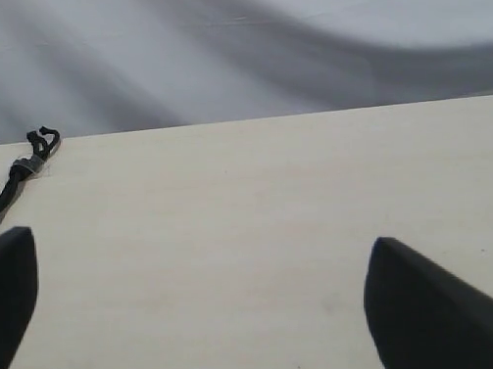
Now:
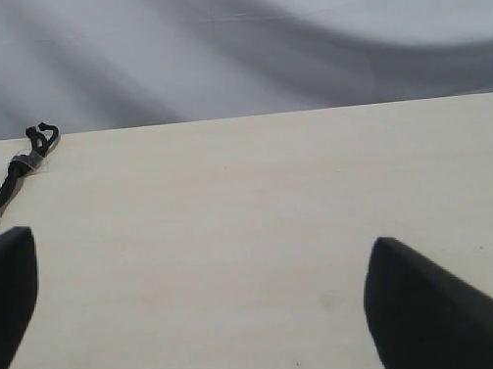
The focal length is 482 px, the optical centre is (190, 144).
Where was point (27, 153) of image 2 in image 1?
[28, 157]
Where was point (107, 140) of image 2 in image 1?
[107, 144]
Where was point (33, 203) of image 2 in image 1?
[34, 206]
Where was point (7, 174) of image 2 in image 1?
[8, 179]
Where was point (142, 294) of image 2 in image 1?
[143, 297]
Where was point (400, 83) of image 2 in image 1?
[400, 86]
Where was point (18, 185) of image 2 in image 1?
[19, 189]
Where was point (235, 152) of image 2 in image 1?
[236, 155]
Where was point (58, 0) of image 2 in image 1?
[59, 5]
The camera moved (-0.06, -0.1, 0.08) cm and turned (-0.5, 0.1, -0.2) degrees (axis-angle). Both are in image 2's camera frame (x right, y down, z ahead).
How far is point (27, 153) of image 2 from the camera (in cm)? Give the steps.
Match in image 1: (28, 157)
Lens distortion: small
With the camera's turn undone = (28, 157) rotated by (0.5, -0.1, 0.2) degrees = (27, 152)
Shift in y = 152 - 153 = -1 px, too small to triangulate
Depth ~ 70.2 cm
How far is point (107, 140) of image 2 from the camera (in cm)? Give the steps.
Match in image 1: (107, 144)
Lens distortion: small
With the camera's turn undone = (107, 144) rotated by (0.5, -0.1, 0.2) degrees = (106, 140)
Shift in x = 106 - 107 = -1 px, too small to triangulate
Depth ~ 71.3 cm
